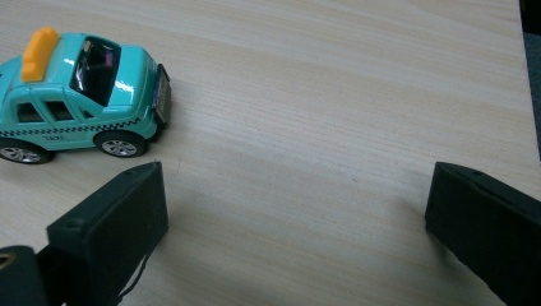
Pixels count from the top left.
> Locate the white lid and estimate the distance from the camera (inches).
I can't find the white lid in this picture.
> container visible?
No.
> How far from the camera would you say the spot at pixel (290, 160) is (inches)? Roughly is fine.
Roughly 4 inches.
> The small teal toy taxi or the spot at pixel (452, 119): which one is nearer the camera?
The small teal toy taxi.
